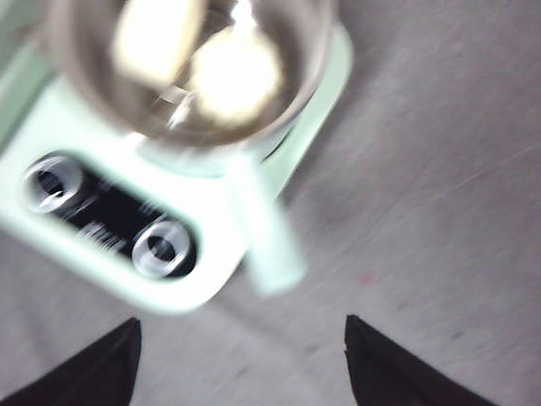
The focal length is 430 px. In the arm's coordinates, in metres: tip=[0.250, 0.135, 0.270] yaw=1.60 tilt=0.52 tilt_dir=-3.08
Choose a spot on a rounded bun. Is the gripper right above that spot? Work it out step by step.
Rounded bun: at (236, 76)
Going straight down, the gripper lands at: (246, 304)
Gap right in the picture: about -0.007 m
Gap up in the picture: about 0.136 m
Picture right, in the arm's axes = (cos(yaw), sin(yaw)) = (cos(1.60), sin(1.60)) = (-0.029, 1.000)
Picture up, in the arm's axes = (-sin(yaw), cos(yaw)) = (-1.000, -0.029)
Move = gap right * picture right + gap up * picture up = -0.007 * (-0.029, 1.000) + 0.136 * (-1.000, -0.029) = (-0.136, -0.011) m
New position = tip + move = (0.250, 0.135) + (-0.136, -0.011) = (0.114, 0.124) m
Distance to move = sqrt((-0.136)^2 + (-0.011)^2) = 0.136 m
Lined up (within 0.02 m)? 0.136 >= 0.02, so no
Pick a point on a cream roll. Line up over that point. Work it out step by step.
Cream roll: at (154, 37)
Going straight down, the gripper lands at: (246, 304)
Gap right in the picture: about -0.054 m
Gap up in the picture: about 0.157 m
Picture right, in the arm's axes = (cos(yaw), sin(yaw)) = (cos(1.60), sin(1.60)) = (-0.029, 1.000)
Picture up, in the arm's axes = (-sin(yaw), cos(yaw)) = (-1.000, -0.029)
Move = gap right * picture right + gap up * picture up = -0.054 * (-0.029, 1.000) + 0.157 * (-1.000, -0.029) = (-0.155, -0.059) m
New position = tip + move = (0.250, 0.135) + (-0.155, -0.059) = (0.095, 0.076) m
Distance to move = sqrt((-0.155)^2 + (-0.059)^2) = 0.166 m
Already lined up (within 0.02 m)? 0.166 >= 0.02, so no
